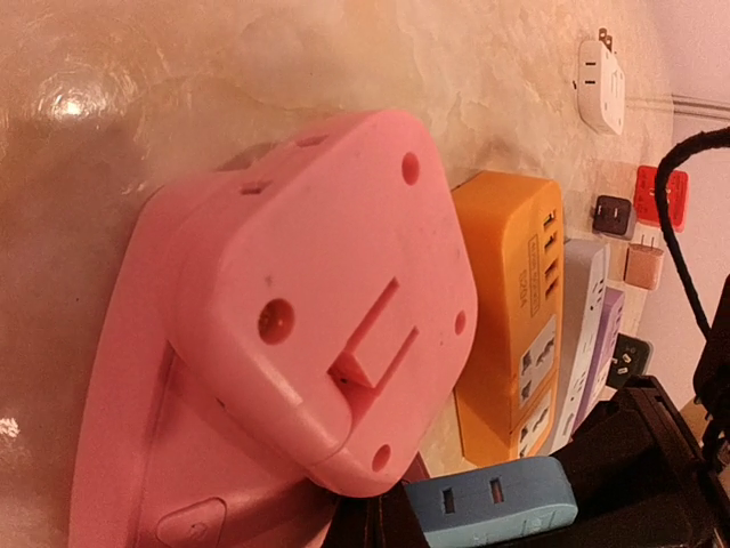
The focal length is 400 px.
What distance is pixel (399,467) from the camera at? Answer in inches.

3.0 in.

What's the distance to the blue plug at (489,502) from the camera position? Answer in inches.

3.4 in.

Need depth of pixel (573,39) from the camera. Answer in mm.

196 mm.

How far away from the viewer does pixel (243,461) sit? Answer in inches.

2.5 in.

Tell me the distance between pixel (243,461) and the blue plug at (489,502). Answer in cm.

6.1 cm.

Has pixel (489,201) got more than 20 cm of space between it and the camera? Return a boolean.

False

